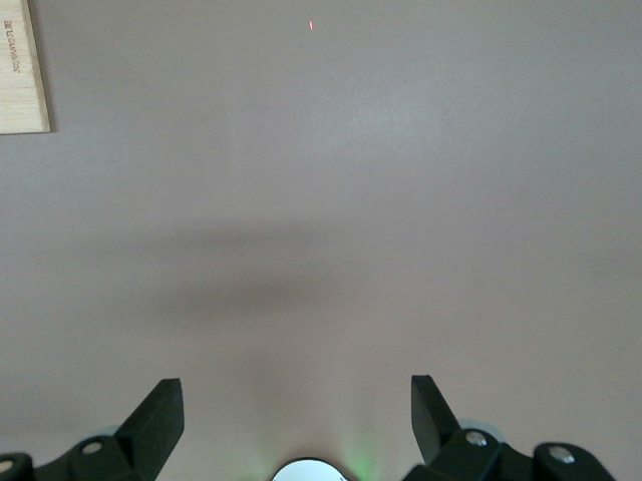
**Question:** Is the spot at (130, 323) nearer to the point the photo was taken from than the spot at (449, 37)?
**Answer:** no

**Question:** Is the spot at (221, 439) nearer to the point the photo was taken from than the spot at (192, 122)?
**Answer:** no

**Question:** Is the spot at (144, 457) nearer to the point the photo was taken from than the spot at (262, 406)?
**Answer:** yes

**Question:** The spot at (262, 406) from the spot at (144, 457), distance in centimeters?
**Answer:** about 62.6 centimetres

